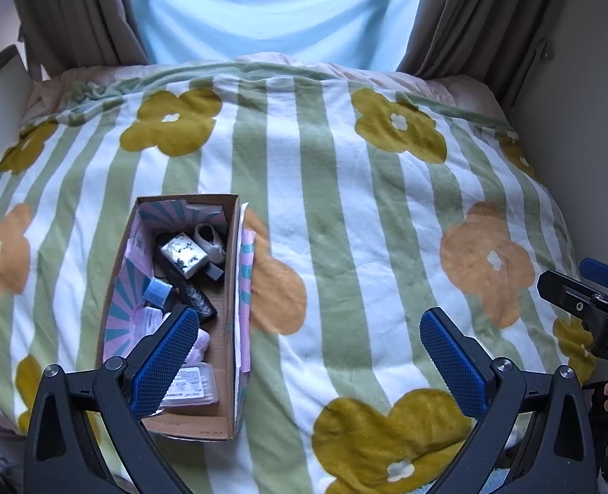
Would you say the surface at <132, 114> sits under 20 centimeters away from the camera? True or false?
false
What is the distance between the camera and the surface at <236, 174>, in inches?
Depth: 19.2 inches.
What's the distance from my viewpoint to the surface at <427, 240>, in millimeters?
483 millimeters.
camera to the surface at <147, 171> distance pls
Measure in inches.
Approximately 17.5 inches.
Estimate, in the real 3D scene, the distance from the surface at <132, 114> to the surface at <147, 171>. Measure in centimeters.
About 26.5 centimeters apart.
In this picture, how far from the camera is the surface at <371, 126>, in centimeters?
Approximately 56.6 centimeters.
